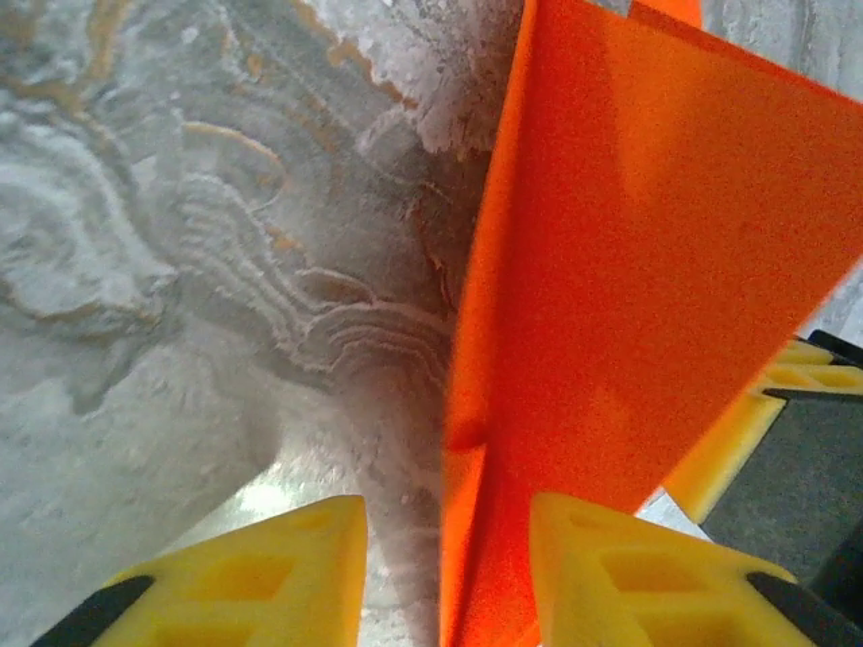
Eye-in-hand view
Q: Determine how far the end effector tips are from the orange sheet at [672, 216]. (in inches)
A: 2.6 in.
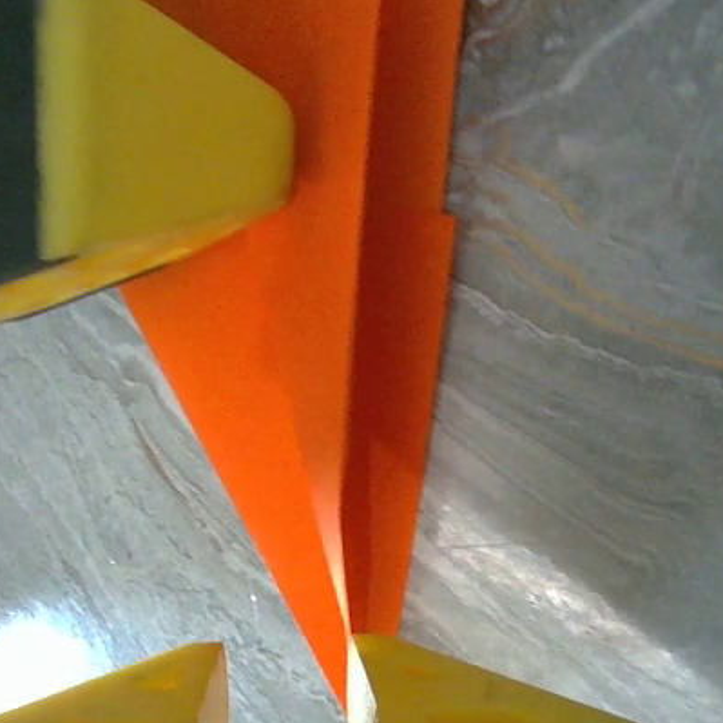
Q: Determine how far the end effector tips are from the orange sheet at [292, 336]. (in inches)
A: 2.5 in.
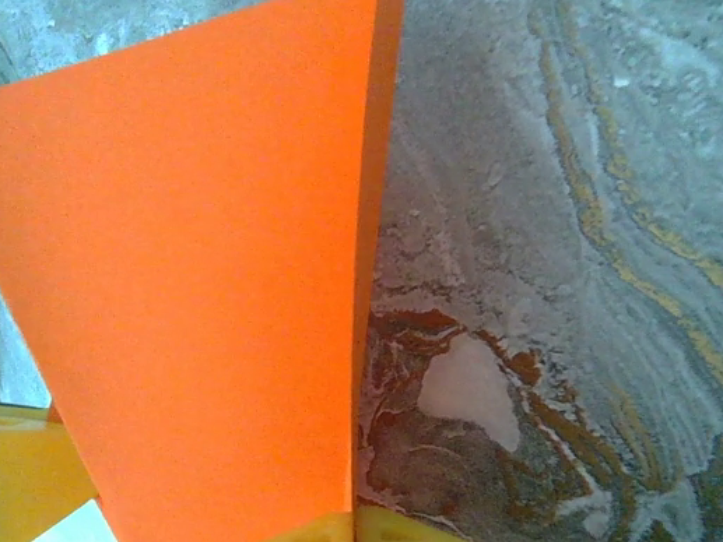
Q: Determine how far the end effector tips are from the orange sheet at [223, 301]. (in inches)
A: 2.0 in.
